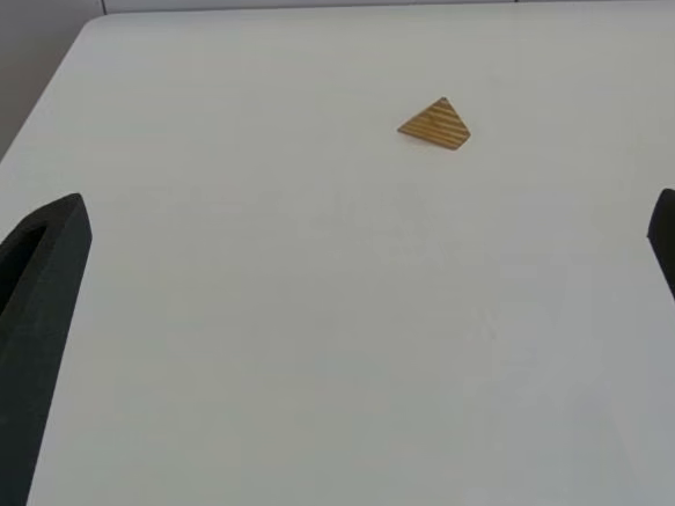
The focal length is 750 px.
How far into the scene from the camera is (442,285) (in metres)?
0.42

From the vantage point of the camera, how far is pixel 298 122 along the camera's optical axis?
1.839 feet

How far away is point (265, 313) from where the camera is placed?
16.08 inches

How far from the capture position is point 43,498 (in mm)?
324

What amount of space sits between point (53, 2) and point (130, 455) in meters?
0.54

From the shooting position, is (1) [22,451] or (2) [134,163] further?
(2) [134,163]

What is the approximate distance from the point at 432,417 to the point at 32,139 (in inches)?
14.58

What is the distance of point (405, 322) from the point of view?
0.40 metres

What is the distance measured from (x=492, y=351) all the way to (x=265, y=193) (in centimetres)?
18.8

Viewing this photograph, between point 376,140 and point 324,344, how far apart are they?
199 mm

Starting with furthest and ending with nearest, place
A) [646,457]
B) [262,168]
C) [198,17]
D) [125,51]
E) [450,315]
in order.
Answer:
[198,17] > [125,51] > [262,168] > [450,315] > [646,457]

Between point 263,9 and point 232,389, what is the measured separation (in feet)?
1.54

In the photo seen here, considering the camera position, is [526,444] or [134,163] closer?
[526,444]

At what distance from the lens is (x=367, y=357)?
0.38 m

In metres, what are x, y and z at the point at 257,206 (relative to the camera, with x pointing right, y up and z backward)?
(-0.052, 0.030, -0.482)

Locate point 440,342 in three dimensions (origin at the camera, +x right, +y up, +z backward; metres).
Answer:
(0.054, -0.046, -0.391)

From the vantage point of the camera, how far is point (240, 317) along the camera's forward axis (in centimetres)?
40.7

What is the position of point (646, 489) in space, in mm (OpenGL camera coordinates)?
(134, -102, -325)

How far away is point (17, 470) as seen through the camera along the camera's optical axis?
8.8cm

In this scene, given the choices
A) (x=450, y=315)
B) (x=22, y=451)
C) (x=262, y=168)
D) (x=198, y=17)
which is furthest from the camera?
(x=198, y=17)

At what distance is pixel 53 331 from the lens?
0.10 meters

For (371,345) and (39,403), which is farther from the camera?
(371,345)

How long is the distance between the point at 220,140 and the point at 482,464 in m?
0.31
